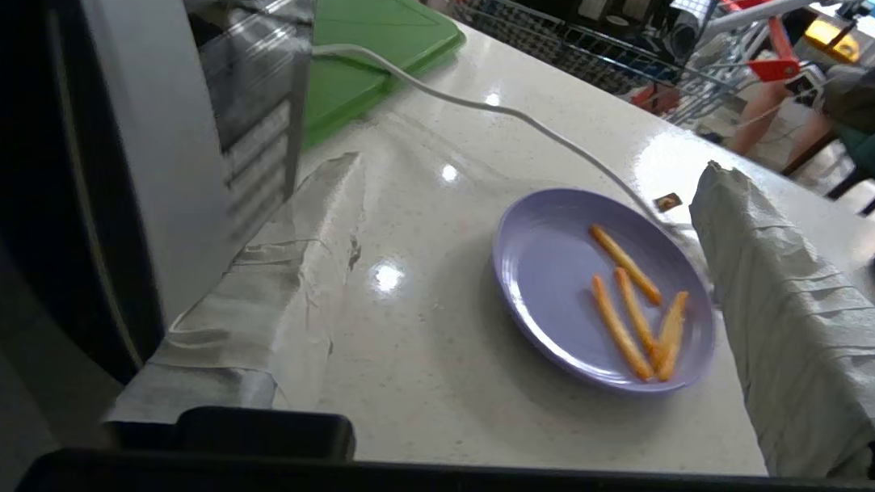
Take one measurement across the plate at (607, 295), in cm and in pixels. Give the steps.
Actual size ≈ 19.9 cm
Endpoints: (500, 224), (708, 362)
Size in pixels = √((708 - 500)² + (362 - 224)²) = 250 px
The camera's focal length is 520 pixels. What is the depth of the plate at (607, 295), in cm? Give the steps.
Depth = focal length × actual size / size in pixels = 520 × 19.9 / 250 = 41.4 cm
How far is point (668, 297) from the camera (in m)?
0.47
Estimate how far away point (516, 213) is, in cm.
45.7
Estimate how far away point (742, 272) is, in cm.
10.4
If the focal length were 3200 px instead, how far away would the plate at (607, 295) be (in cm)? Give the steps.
Depth = focal length × actual size / size in pixels = 3200 × 19.9 / 250 = 254.7 cm
